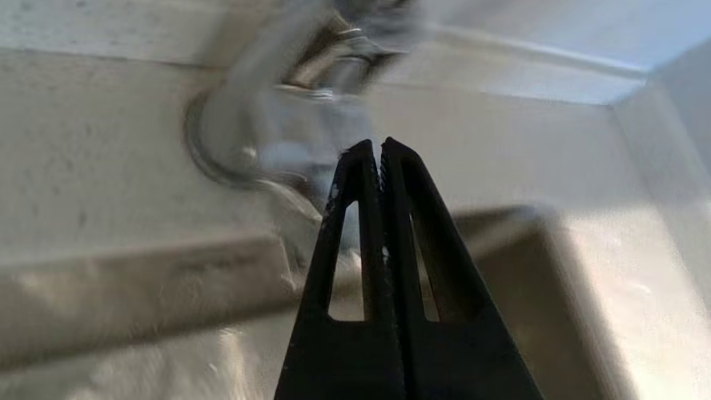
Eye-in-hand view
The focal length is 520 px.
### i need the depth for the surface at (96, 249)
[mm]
218mm

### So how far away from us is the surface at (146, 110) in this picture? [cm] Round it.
26cm

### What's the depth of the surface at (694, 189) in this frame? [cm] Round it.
40cm

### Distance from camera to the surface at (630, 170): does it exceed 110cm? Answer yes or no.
no

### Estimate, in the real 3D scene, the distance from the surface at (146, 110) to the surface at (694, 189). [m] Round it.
0.39m

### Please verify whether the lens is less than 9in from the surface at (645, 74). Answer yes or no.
no

